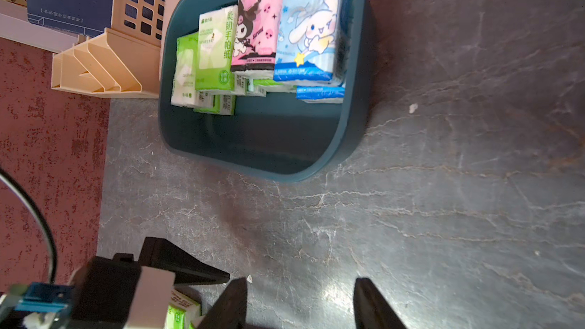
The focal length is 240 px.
How much more must the gripper move forward for its fingers to be level with the dark teal storage box @ 283,136? Report lengths in inches.
approx. 6.7 inches

With respect to the gripper, is the dark teal storage box @ 283,136 located on the left or on the right?
left

